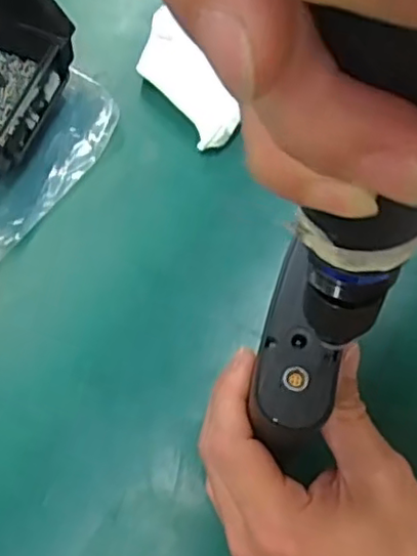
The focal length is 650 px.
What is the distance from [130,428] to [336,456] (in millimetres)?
114

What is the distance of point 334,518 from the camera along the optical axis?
0.809 ft

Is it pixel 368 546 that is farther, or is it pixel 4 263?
pixel 4 263

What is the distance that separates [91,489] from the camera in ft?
1.055

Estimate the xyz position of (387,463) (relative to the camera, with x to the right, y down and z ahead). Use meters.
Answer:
(0.073, 0.076, 0.267)

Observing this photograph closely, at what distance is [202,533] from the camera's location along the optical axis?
31.2 cm

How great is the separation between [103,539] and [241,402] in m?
0.116

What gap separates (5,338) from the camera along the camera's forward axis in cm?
35.4

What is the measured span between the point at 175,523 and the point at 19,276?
0.163 meters

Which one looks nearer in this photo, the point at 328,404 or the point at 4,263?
the point at 328,404

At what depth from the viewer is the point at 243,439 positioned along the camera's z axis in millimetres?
250

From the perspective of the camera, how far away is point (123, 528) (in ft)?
1.028

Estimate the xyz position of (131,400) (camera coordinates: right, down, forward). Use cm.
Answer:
(-4.1, 6.6, 34.0)

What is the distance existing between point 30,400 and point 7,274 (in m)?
0.077

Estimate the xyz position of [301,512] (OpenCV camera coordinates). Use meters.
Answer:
(0.036, 0.090, 0.245)

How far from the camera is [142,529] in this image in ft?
1.026

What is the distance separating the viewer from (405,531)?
25.5 centimetres

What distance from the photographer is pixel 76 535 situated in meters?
0.311

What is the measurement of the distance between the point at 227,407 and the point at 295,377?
0.109 feet
